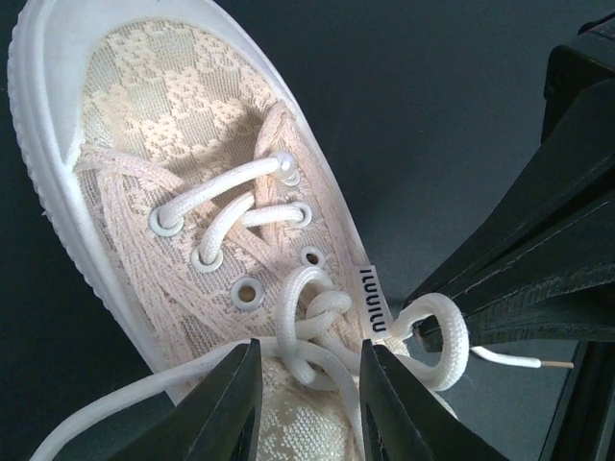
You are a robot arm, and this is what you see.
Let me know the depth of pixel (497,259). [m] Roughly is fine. 0.09 meters
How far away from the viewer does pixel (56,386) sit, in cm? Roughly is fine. 13 centimeters
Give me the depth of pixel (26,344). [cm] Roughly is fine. 12 centimeters
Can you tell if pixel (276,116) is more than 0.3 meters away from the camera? no
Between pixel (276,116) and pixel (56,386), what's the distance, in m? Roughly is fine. 0.12 meters
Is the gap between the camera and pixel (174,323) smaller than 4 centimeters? no
